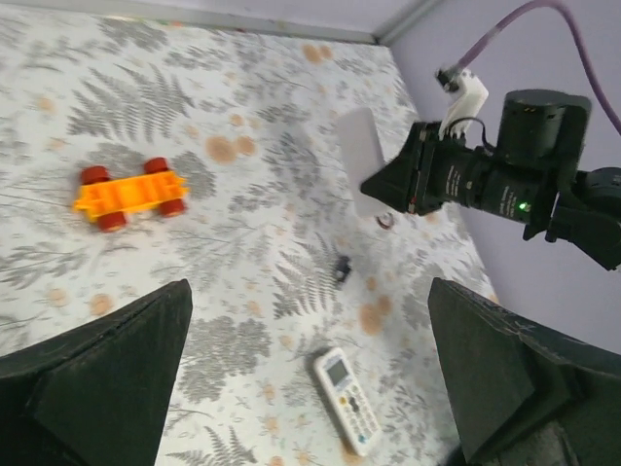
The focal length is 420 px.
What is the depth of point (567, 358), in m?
0.077
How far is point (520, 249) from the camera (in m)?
0.829
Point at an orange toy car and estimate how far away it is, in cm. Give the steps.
Pixel: (110, 198)
Opposite edges: (74, 202), (186, 187)
Size in pixels = sqrt((186 - 74)^2 + (202 - 187)^2) = 113 px
Physical size ≈ 11.6 cm
Depth = focal length * physical size / size in pixels = 420 * 11.6 / 113 = 43.1 cm
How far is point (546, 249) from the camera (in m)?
0.797
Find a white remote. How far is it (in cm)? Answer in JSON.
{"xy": [340, 382], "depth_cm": 51.6}
